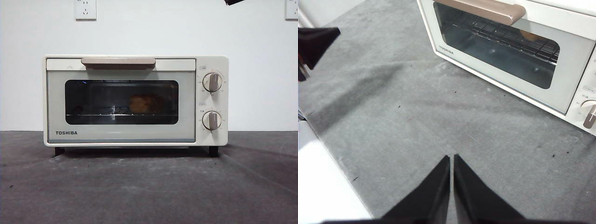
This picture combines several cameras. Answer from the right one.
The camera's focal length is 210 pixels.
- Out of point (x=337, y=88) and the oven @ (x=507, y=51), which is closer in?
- The oven @ (x=507, y=51).
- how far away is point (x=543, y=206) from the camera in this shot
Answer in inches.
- About 11.4 in.
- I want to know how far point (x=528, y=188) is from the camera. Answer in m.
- About 0.307 m.
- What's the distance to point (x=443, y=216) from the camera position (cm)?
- About 9.6 cm.
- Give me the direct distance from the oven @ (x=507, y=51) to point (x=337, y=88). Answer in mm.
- About 405 mm.
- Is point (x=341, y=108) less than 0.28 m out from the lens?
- Nope.
